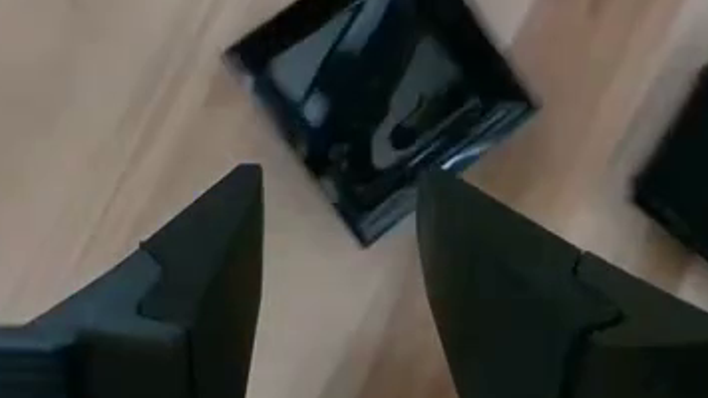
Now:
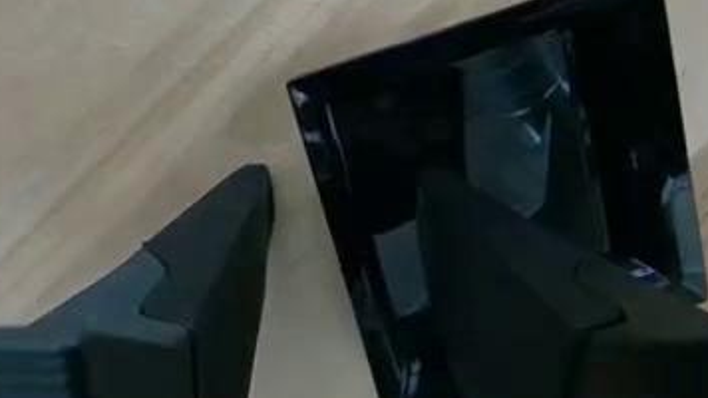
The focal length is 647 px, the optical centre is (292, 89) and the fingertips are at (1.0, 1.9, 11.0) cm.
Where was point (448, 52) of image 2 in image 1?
[321, 13]
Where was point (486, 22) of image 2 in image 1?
out of view
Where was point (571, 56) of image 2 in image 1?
out of view
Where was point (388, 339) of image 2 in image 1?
[350, 205]
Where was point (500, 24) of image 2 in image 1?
out of view
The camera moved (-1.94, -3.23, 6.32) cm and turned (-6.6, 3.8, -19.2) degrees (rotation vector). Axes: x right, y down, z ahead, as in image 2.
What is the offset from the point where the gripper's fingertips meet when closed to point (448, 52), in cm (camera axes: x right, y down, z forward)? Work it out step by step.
Match in image 1: (321, 13)
Lens distortion: small
With the camera's turn undone = (321, 13) rotated by (6.6, -3.8, 19.2) degrees = (315, -55)
Disparity in x = 315 - 448 = -133 px
Pixels from centre = 315 - 292 = 23 px
Depth = (focal length · move right - pixels from centre · move ahead) / disparity = (647 · (-1.94) - 23 · 6.32) / (-133) = (-1255.18 - 145.36) / (-133) = -1400.54 / (-133) = 10.5 cm
Right of the camera = (x - centre x) · depth / focal length = (448 - 292) · 10.5 / 647 = 2.5 cm
Down from the camera = (y - centre y) · depth / focal length = (52 - 89) · 10.5 / 647 = -0.6 cm
From the fingertips = (right, down, depth) - fingertips = (2.5, -0.6, 10.5) - (1.0, 1.9, 11.0) = (1.5, -2.5, -0.5) cm
Between the fingers? no
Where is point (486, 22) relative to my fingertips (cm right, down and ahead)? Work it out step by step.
Match in image 1: out of view, so can't triangulate
Estimated depth ≈ 10.2 cm
Right of the camera = (x - centre x) · depth / focal length = (486 - 292) · 10.2 / 647 = 3.1 cm
Down from the camera = (y - centre y) · depth / focal length = (22 - 89) · 10.2 / 647 = -1.1 cm
From the fingertips = (right, down, depth) - fingertips = (3.1, -1.1, 10.2) - (1.0, 1.9, 11.0) = (2.1, -3.0, -0.8) cm
Between the fingers? no
